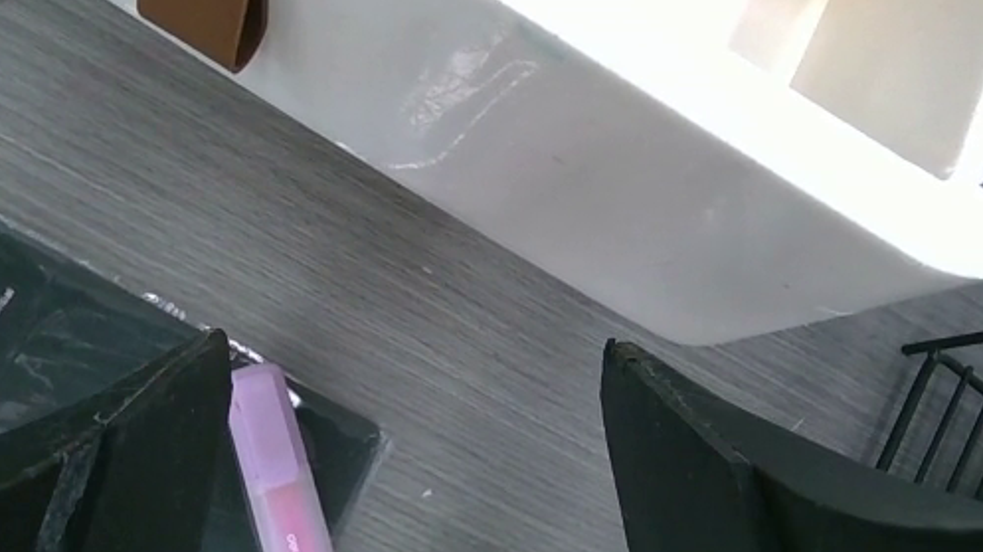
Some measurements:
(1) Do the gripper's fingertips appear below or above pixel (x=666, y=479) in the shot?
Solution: Above
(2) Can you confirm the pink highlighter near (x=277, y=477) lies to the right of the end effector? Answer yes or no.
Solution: No
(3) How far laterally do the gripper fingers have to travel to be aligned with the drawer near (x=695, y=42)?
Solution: Right: 4.0 centimeters
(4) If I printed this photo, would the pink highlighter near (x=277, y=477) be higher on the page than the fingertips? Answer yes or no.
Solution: No
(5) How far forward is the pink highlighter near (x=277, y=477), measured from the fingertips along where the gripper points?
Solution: About 3.6 centimeters
